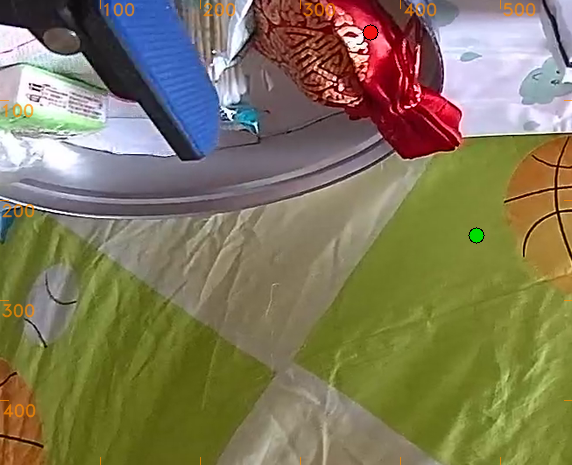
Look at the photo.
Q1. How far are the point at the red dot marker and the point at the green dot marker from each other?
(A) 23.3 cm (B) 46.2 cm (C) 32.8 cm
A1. (A) 23.3 cm

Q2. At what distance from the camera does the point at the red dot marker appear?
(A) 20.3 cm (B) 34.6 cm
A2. (A) 20.3 cm

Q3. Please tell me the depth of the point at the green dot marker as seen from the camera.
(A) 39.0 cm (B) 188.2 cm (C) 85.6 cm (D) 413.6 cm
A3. (A) 39.0 cm

